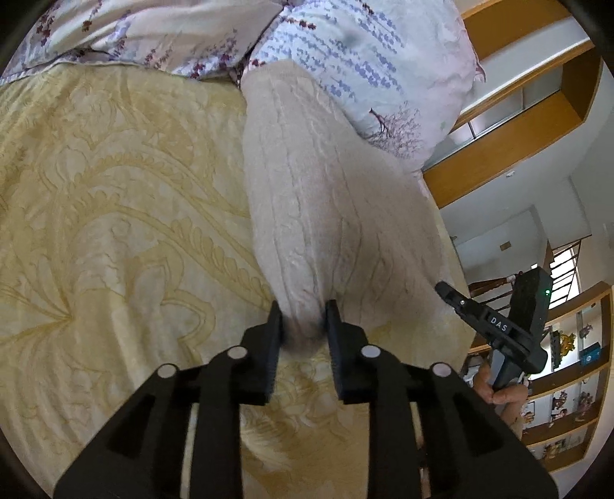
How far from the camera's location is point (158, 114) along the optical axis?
0.442 feet

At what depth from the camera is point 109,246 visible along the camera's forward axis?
0.087 meters

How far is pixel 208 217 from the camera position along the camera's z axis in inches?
5.29

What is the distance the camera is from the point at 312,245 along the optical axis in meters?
0.117

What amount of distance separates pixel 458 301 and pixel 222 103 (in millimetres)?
336

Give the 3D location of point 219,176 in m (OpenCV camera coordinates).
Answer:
(-0.060, -0.051, 0.151)

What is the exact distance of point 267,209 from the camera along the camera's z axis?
12.8 centimetres

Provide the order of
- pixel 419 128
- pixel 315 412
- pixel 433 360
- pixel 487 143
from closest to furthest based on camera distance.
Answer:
pixel 315 412, pixel 433 360, pixel 419 128, pixel 487 143

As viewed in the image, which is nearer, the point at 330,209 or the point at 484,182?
the point at 330,209

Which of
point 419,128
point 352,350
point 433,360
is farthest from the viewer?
point 419,128

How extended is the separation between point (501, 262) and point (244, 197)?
5.468 metres

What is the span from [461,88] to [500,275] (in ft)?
17.047

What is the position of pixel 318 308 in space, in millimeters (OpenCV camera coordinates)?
(6, 28, 112)

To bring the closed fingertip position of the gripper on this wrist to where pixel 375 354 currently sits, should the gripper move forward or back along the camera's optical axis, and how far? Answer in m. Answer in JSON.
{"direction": "back", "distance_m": 0.057}

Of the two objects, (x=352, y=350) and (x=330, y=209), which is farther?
(x=330, y=209)

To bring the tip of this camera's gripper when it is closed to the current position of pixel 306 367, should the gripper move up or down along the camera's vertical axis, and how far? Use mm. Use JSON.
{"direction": "down", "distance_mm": 41}

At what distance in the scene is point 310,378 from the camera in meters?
0.138

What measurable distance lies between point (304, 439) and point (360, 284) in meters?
0.107

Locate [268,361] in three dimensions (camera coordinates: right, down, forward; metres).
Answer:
(-0.013, 0.039, 0.075)

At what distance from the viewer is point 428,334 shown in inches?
10.47

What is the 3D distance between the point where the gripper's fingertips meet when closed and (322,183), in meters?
0.075

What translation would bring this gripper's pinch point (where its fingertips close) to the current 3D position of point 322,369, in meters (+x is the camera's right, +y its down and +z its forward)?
(0.011, 0.046, 0.015)

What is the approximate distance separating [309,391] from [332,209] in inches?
4.55

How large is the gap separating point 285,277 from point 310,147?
3.34 inches

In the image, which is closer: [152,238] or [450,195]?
[152,238]

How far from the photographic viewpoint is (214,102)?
0.178m

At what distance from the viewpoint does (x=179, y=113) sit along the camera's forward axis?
14.7cm
